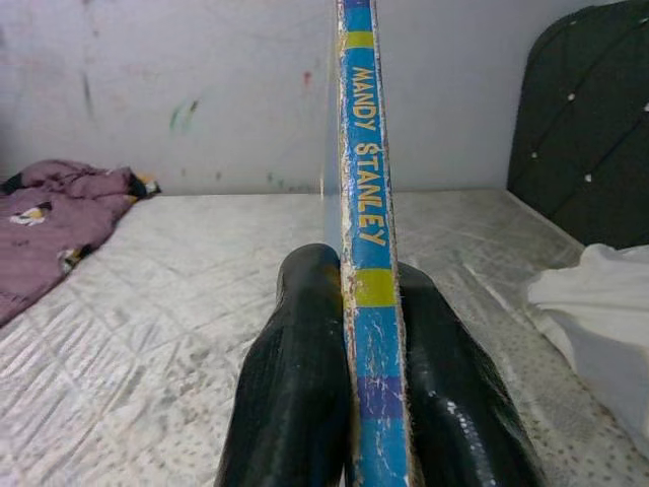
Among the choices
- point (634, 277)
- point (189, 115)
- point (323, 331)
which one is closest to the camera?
point (323, 331)

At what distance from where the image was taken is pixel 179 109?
1.352 m

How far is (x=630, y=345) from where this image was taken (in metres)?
0.532

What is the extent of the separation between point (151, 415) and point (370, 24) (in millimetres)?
621

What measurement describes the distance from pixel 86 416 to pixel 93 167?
1.090m

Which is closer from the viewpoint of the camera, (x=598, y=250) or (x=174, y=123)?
(x=598, y=250)

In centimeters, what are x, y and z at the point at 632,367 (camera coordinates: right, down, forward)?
(38.7, 16.2, 51.5)

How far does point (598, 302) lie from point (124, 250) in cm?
103.3

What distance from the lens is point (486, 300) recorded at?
823mm

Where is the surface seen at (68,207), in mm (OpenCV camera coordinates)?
(-774, -98, 1228)

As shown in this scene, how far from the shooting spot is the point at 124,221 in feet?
4.026

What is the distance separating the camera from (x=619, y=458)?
0.511 m

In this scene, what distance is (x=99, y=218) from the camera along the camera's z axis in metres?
1.167

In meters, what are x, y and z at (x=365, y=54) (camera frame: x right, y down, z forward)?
(0.009, -0.041, 0.089)

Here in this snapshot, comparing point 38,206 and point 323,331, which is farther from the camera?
point 38,206

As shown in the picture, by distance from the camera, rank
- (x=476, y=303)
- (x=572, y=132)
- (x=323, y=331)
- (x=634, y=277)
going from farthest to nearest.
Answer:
(x=572, y=132), (x=476, y=303), (x=634, y=277), (x=323, y=331)

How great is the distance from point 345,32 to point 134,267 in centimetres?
99.6

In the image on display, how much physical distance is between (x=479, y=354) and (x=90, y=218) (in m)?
1.299

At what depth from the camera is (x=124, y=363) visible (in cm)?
67.1

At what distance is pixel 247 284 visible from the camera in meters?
0.892

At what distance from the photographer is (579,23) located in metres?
1.061

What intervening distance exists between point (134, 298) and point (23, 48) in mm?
997
